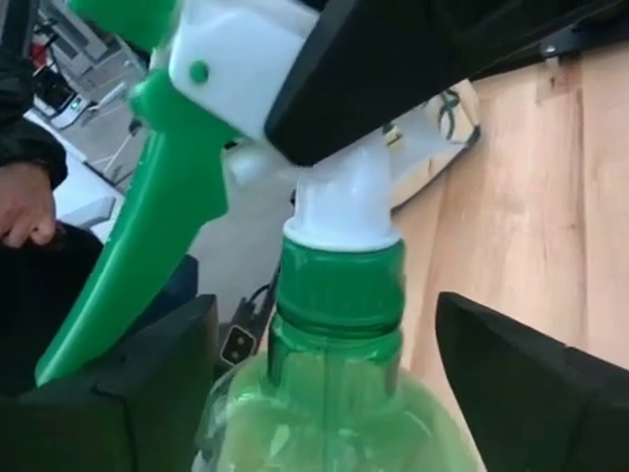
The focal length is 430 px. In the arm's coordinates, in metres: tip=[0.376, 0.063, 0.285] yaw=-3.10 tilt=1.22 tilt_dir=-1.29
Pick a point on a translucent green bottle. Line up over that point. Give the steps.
Translucent green bottle: at (320, 408)
Where the gripper would land: (329, 310)
Offset right in the image ≈ -0.004 m
Offset up in the image ≈ -0.024 m
Image right, in the arm's axes = (cos(yaw), sin(yaw)) = (cos(-3.10), sin(-3.10)) = (-0.999, -0.042)
Image up, in the arm's axes = (-sin(yaw), cos(yaw)) = (0.042, -0.999)
Move = offset right × image right + offset up × image up = -0.004 × (-0.999, -0.042) + (-0.024) × (0.042, -0.999) = (0.003, 0.024) m
Target = tip + move = (0.376, 0.063) + (0.003, 0.024) = (0.379, 0.087) m
Length of the move = √(0.003² + 0.024²) = 0.024 m
Already lined up (within 0.02 m)? 0.024 ≥ 0.02, so no
